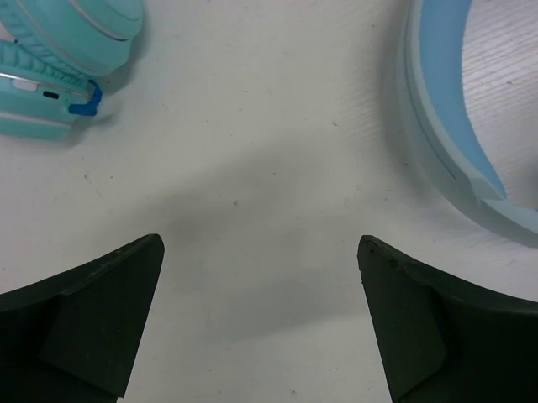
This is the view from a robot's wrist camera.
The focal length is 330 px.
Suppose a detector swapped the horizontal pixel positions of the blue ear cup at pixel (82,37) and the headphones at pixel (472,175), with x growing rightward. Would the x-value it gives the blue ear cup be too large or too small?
too large
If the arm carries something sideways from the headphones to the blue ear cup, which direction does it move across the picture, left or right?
left
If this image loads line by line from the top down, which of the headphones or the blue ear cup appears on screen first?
the blue ear cup
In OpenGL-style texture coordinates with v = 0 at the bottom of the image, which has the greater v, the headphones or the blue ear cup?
the blue ear cup
